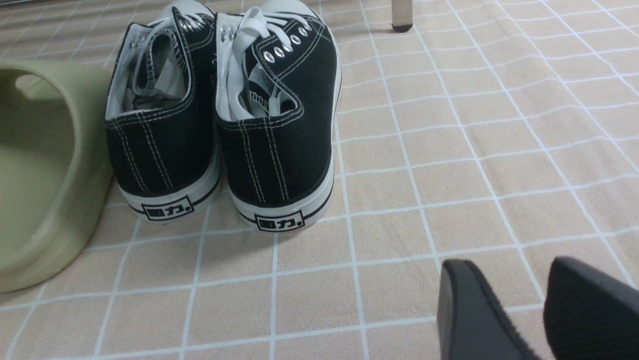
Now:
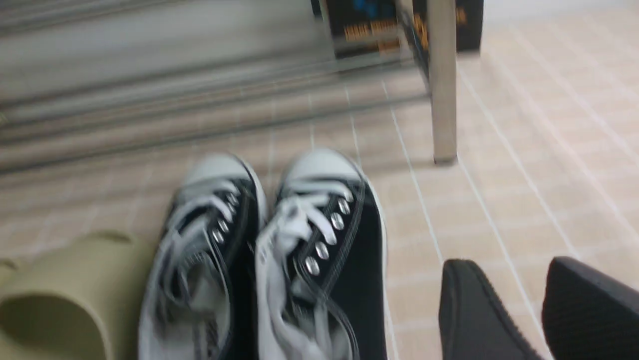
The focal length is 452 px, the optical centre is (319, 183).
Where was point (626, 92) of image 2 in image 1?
out of view
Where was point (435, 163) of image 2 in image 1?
[393, 30]
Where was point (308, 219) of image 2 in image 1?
[268, 28]
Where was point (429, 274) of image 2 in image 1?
[375, 103]
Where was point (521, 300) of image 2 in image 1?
[453, 117]
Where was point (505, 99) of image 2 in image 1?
out of view
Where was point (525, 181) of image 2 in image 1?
[471, 41]
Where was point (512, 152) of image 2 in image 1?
[462, 23]
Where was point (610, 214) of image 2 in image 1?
[540, 62]
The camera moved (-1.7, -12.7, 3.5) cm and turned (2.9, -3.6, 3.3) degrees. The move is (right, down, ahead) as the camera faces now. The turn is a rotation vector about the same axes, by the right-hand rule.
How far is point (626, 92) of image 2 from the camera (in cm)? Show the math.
Same point in image 1: out of view, so can't triangulate
Depth ≈ 48.8 cm
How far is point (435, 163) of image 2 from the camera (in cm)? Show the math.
Same point in image 1: (393, 30)
Lens distortion: small
Without the rotation = (393, 30) rotated by (-2.9, 3.6, -3.3) degrees = (413, 49)
Shift in y = 49 - 163 = -114 px
Pixels from centre = 49 - 183 = -134 px
Depth = (focal length * move down - pixels from centre * move ahead) / shift = (452 * (-12.7) - (-134) * 3.5) / (-114) = (-5740.4 - (-469)) / (-114) = -5271.4 / (-114) = 46.2 cm
